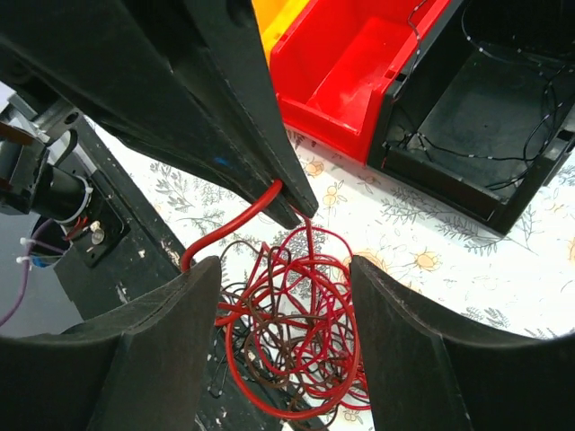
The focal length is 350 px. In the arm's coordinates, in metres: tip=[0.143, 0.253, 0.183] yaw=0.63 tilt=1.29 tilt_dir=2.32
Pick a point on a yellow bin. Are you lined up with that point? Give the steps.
Yellow bin: pixel (276, 15)
Going straight down, the gripper lands at: (361, 314)
Error right in the image ≈ -0.075 m
Error up in the image ≈ 0.364 m
Image right, in the arm's axes = (cos(yaw), sin(yaw)) = (cos(0.63), sin(0.63)) = (0.808, 0.589)
Image up, in the arm's axes = (-sin(yaw), cos(yaw)) = (-0.589, 0.808)
Move = error right * image right + error up * image up = -0.075 * (0.808, 0.589) + 0.364 * (-0.589, 0.808) = (-0.275, 0.250) m
Goal = tip + move = (0.143, 0.253) + (-0.275, 0.250) = (-0.132, 0.503) m
Distance to move = sqrt((-0.275)^2 + 0.250^2) = 0.372 m
Lined up (within 0.02 m)? 0.372 >= 0.02, so no
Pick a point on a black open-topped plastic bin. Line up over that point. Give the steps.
Black open-topped plastic bin: pixel (478, 103)
Going straight down, the gripper lands at: (361, 314)
Error right in the image ≈ 0.119 m
Error up in the image ≈ 0.175 m
Image right, in the arm's axes = (cos(yaw), sin(yaw)) = (cos(0.63), sin(0.63)) = (0.808, 0.589)
Image up, in the arm's axes = (-sin(yaw), cos(yaw)) = (-0.589, 0.808)
Move = error right * image right + error up * image up = 0.119 * (0.808, 0.589) + 0.175 * (-0.589, 0.808) = (-0.007, 0.211) m
Goal = tip + move = (0.143, 0.253) + (-0.007, 0.211) = (0.136, 0.464) m
Distance to move = sqrt((-0.007)^2 + 0.211^2) = 0.211 m
Lined up already (within 0.02 m)? 0.211 >= 0.02, so no
